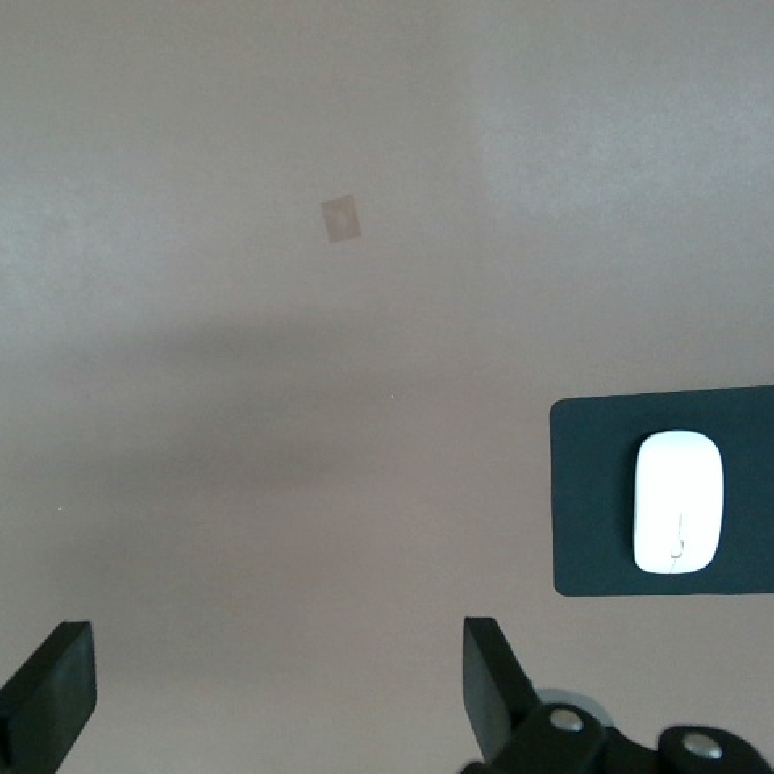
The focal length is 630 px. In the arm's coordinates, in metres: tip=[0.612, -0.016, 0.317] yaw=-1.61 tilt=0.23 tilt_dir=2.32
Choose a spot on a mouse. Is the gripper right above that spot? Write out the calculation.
Mouse: at (679, 471)
Going straight down, the gripper lands at: (377, 370)
Gap right in the image ≈ 0.219 m
Gap up in the image ≈ -0.069 m
Image right, in the arm's axes = (cos(yaw), sin(yaw)) = (cos(-1.61), sin(-1.61)) = (-0.039, -0.999)
Image up, in the arm's axes = (-sin(yaw), cos(yaw)) = (0.999, -0.039)
Move = gap right × image right + gap up × image up = 0.219 × (-0.039, -0.999) + (-0.069) × (0.999, -0.039) = (-0.077, -0.216) m
New position = tip + move = (0.612, -0.016) + (-0.077, -0.216) = (0.535, -0.232) m
Distance to move = √((-0.077)² + (-0.216)²) = 0.229 m
Lined up (within 0.02 m)? 0.229 ≥ 0.02, so no
